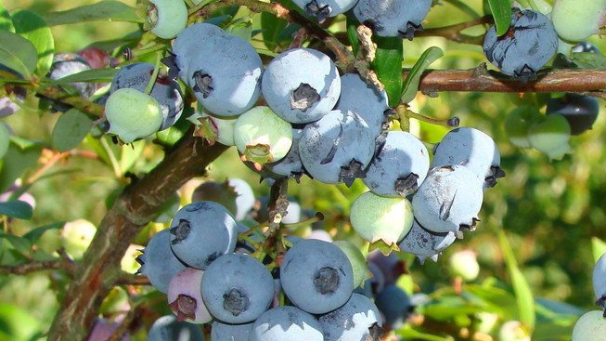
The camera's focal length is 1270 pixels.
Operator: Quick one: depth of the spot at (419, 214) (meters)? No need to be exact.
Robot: Close to 0.22 meters.
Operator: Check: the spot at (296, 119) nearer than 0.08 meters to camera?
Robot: No.
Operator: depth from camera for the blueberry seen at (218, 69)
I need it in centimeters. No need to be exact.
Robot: Estimated at 21 centimeters.
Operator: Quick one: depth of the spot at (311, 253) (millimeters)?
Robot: 214 millimeters or so.
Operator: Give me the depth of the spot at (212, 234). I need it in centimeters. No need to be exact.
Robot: Estimated at 22 centimeters.
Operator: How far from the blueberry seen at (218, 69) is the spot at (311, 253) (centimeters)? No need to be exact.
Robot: It comes to 3 centimeters.
